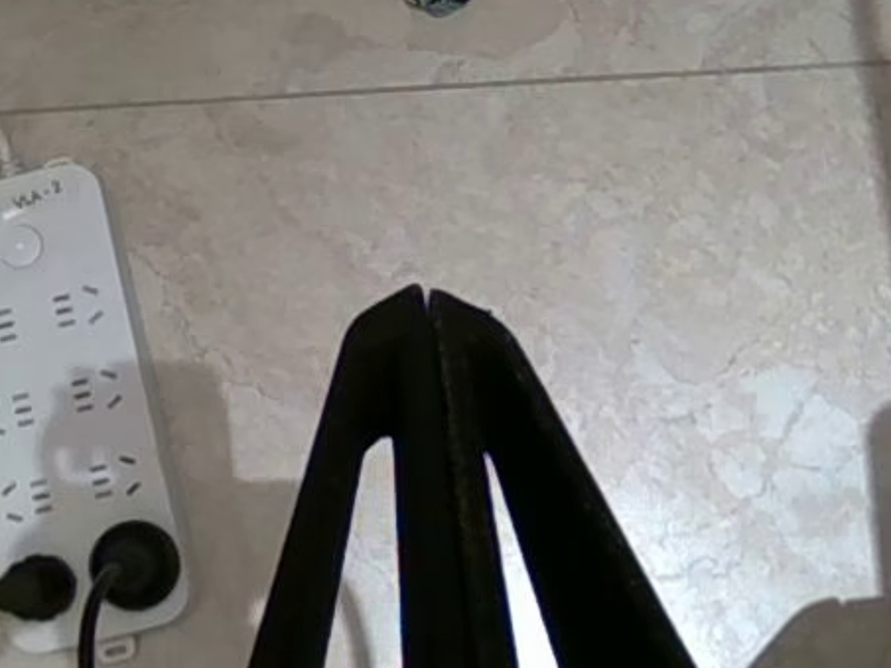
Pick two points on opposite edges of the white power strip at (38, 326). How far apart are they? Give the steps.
Physical span ≈ 18.0 cm
Edges: (6, 177), (88, 553)
Span in pixels = √((88 − 6)² + (553 − 177)²) = 385 px
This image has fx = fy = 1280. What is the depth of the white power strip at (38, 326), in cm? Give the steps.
Depth = focal length × physical span / span in pixels = 1280 × 18.0 / 385 = 59.8 cm
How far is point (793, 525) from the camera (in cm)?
59.8
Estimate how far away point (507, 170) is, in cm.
62.4
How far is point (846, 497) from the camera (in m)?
0.598
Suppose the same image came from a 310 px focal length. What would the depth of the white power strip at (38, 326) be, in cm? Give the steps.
Depth = focal length × physical span / span in pixels = 310 × 18.0 / 385 = 14.5 cm
